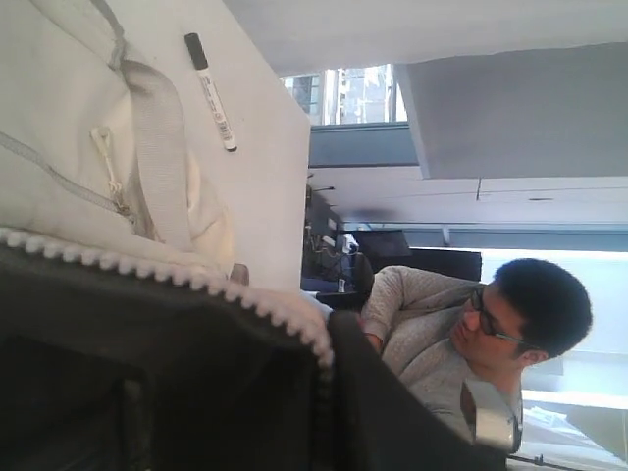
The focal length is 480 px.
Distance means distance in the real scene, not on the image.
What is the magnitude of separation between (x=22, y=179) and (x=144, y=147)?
103mm

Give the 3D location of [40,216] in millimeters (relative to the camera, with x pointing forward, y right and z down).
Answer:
(304, -169, 2)

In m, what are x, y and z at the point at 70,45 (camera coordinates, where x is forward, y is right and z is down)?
(0.327, -0.162, -0.112)

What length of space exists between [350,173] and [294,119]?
1.612m

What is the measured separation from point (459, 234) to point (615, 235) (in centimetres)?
91.7

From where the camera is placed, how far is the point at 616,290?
3.092 metres

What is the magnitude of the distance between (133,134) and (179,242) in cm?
9.2

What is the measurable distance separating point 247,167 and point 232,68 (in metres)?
0.127

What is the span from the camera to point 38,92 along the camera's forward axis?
1.000ft

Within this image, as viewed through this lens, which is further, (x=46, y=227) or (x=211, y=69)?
(x=211, y=69)

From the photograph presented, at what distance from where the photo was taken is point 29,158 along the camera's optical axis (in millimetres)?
297

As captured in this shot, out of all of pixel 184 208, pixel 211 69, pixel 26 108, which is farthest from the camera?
pixel 211 69

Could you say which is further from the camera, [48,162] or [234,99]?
[234,99]

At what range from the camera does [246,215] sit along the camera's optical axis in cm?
64.1

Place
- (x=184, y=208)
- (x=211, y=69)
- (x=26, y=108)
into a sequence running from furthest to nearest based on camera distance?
(x=211, y=69) → (x=184, y=208) → (x=26, y=108)

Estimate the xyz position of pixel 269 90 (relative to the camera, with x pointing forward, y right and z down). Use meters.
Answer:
(0.721, -0.064, -0.183)

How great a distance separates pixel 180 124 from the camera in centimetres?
39.6

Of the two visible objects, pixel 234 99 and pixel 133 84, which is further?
pixel 234 99

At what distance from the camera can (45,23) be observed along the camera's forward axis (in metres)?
0.313

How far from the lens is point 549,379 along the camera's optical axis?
318.3 centimetres

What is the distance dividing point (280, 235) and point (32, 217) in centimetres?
48.3

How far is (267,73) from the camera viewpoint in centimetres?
71.2

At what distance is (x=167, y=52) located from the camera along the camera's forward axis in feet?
1.538
